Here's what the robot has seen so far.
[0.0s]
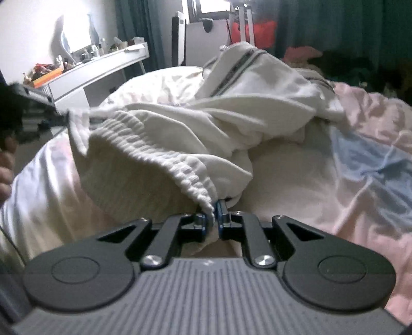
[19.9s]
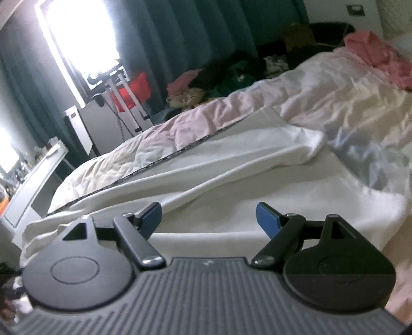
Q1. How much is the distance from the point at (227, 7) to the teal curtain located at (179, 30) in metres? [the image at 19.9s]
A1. 0.47

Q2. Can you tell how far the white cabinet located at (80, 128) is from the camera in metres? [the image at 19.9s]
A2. 1.13

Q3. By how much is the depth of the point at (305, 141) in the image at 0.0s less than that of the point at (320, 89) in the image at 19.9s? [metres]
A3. 0.18

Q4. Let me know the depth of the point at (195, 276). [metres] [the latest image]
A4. 0.05

